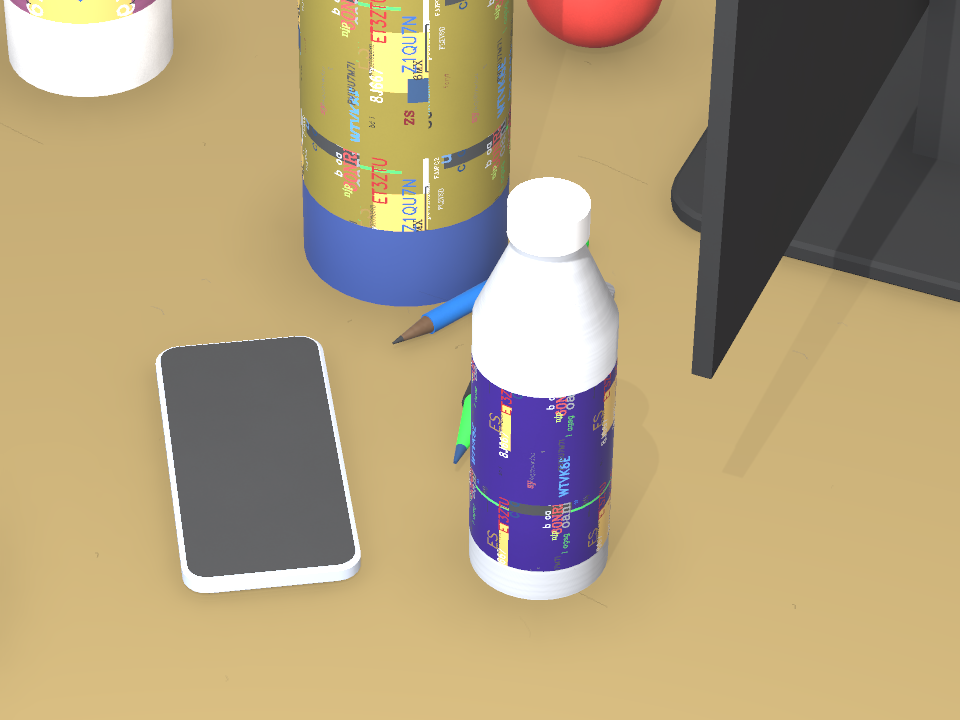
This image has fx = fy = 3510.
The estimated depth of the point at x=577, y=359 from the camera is 4.2 ft.
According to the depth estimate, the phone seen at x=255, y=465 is 4.6 ft from the camera.
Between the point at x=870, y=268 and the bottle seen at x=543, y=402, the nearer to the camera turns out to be the bottle seen at x=543, y=402.
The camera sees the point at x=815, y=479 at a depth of 4.6 ft.
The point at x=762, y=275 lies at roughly 4.4 ft from the camera.
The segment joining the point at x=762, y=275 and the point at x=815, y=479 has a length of 0.3 ft.
